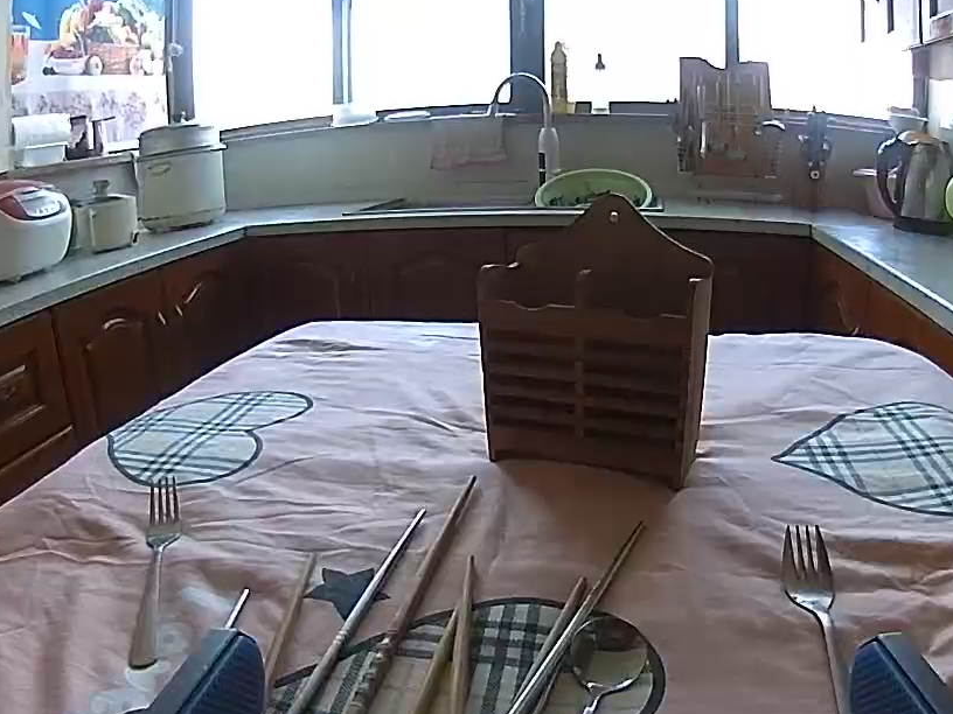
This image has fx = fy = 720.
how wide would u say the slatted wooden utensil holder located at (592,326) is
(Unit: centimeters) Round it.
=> 14 cm
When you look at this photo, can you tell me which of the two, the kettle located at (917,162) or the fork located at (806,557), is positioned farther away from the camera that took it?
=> the kettle
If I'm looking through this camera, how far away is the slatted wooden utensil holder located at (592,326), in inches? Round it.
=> 17 in
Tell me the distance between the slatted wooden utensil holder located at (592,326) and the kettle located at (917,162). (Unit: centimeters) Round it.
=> 135 cm
